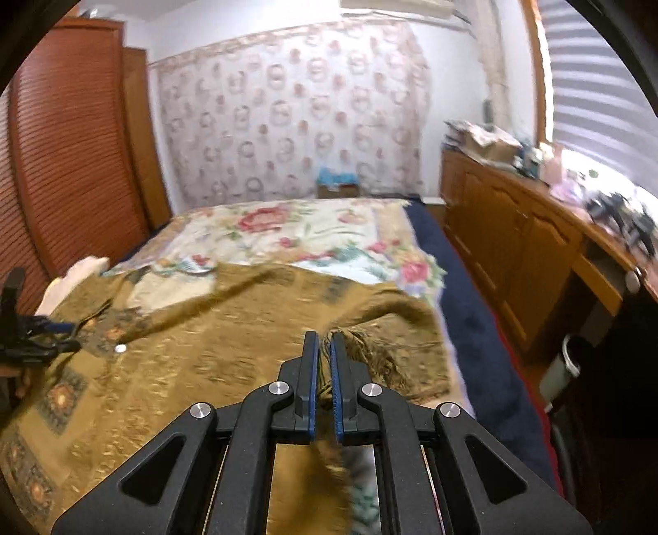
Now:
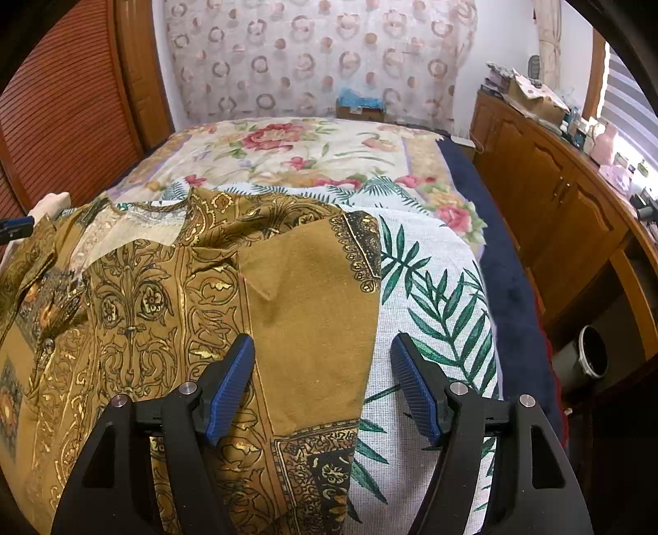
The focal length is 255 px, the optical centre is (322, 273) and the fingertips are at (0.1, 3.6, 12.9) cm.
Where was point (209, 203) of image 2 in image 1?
[229, 270]
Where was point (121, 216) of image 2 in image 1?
[166, 278]
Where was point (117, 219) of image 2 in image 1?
[163, 280]
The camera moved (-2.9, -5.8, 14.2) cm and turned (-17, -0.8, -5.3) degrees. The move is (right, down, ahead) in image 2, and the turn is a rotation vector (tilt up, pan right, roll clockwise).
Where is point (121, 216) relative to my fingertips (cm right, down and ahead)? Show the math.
In image 1: (166, 278)
Lens distortion: too large to triangulate
Depth by eye ≈ 19.3 cm
Right of the camera ≈ -20.3 cm
Down from the camera ≈ -5.8 cm
From the fingertips = (right, down, depth) − fingertips = (-20.3, -5.8, 19.3) − (0.1, 3.6, 12.9) = (-20.4, -9.4, 6.4) cm
Between the fingers? no
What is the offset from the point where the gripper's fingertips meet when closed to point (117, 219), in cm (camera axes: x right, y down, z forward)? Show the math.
In image 1: (163, 280)
Lens distortion: too large to triangulate
Depth by eye ≈ 19.0 cm
Right of the camera ≈ -20.8 cm
Down from the camera ≈ -5.4 cm
From the fingertips = (right, down, depth) − fingertips = (-20.8, -5.4, 19.0) − (0.1, 3.6, 12.9) = (-20.9, -9.0, 6.1) cm
Between the fingers? no
